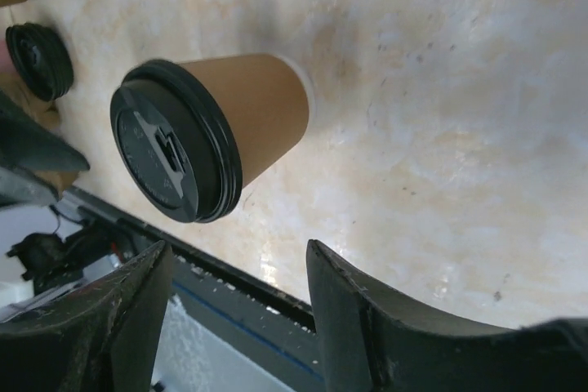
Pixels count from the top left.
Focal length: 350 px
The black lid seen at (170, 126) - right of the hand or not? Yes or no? No
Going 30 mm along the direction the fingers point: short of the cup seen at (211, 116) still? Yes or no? Yes
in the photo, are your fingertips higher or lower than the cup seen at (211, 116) Lower
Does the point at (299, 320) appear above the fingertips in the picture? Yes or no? No
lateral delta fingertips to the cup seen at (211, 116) 13 mm left
